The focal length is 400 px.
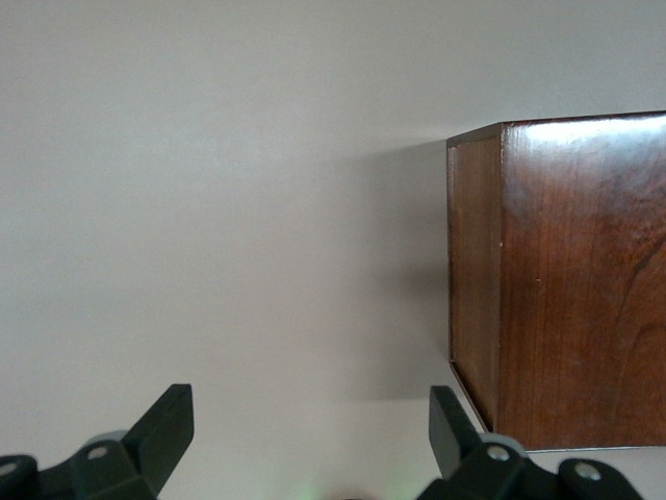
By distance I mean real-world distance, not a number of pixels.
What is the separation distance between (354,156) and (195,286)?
31.8 centimetres

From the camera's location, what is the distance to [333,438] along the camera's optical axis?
0.680m

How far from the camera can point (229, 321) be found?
0.643 m

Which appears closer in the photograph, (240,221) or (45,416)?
(240,221)

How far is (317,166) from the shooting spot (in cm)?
59.1

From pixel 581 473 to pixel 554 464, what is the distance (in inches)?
26.62

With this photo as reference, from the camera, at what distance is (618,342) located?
40.6cm

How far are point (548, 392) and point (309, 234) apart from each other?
369mm

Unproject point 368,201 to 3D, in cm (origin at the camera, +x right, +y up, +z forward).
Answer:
(4.8, 7.8, 59.9)

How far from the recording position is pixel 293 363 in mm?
654

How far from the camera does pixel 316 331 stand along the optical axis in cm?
64.2

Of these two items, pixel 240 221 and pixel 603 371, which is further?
pixel 240 221

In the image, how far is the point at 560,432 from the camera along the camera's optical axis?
43.0 centimetres

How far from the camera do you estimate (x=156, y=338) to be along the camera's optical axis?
65.2 cm

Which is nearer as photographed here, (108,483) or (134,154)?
(108,483)

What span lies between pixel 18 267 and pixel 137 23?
0.418 meters

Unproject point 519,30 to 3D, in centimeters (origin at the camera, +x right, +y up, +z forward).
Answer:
(25.1, 30.5, 54.6)

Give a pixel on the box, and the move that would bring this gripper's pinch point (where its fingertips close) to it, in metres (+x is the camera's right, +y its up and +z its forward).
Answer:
[572, 281], offset (0.244, 0.035, 0.231)
